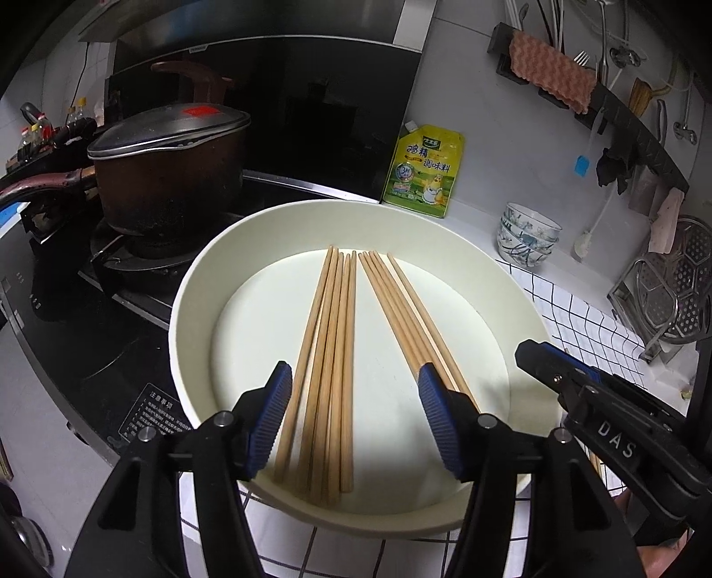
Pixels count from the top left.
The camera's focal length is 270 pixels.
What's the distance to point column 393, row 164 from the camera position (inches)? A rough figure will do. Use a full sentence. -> Seen from the camera, point column 393, row 164 lies at a depth of 19in.
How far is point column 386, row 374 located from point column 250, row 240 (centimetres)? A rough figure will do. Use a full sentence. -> A straight line from point column 386, row 374 to point column 250, row 240 would be 16cm long.
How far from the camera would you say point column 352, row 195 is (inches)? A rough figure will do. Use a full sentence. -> From the lens, point column 352, row 195 is about 19in away.
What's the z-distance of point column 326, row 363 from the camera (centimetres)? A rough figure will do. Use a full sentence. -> The depth of point column 326, row 363 is 19cm.
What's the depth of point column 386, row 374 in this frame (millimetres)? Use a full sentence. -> From the viewpoint of this photo, point column 386, row 374 is 204mm away.
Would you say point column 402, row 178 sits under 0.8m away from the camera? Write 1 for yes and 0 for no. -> 1
